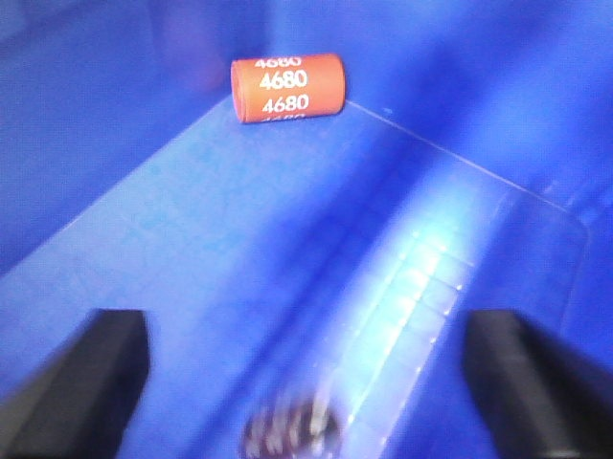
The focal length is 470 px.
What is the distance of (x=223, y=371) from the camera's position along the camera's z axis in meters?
0.281

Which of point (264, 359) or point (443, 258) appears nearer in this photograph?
point (264, 359)

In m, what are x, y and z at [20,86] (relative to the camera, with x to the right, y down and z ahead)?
(-0.132, -0.059, 0.223)

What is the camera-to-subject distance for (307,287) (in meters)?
0.314

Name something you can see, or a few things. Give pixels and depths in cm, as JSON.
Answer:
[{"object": "blue bin", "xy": [144, 220], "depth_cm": 33.1}, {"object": "cylindrical capacitor", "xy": [290, 432], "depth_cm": 26.1}]

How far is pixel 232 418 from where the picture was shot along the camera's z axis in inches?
10.58

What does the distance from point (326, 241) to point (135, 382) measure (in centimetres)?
23.9

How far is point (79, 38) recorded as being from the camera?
0.790 ft

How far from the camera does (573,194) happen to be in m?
0.363

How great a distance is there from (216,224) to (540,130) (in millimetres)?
233

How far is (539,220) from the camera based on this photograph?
1.209 feet

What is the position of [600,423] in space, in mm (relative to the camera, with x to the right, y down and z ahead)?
(44, 32, 72)

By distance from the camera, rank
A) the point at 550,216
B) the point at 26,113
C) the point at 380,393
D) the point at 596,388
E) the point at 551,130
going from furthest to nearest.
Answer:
the point at 550,216 > the point at 551,130 > the point at 380,393 > the point at 26,113 > the point at 596,388

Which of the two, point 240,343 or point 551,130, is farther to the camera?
point 551,130

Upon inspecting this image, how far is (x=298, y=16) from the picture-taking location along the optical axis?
0.354 meters

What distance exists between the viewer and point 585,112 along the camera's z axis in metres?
0.301

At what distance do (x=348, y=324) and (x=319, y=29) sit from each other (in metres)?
0.216
